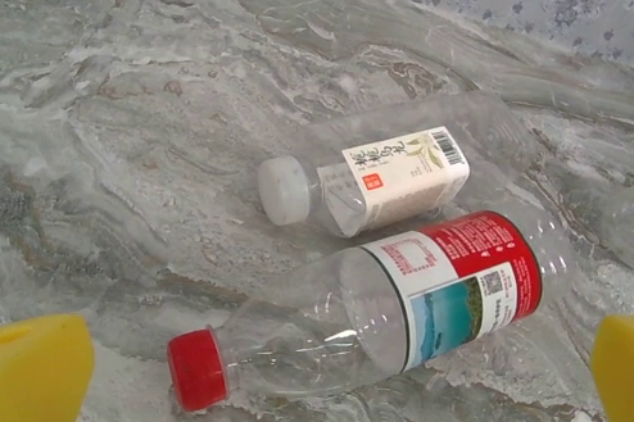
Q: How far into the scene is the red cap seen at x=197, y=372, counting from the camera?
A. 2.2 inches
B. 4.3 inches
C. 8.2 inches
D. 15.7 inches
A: C.
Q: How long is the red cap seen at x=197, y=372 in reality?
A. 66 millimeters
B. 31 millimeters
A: B.
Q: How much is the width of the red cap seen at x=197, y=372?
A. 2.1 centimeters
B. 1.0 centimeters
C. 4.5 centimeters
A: A.
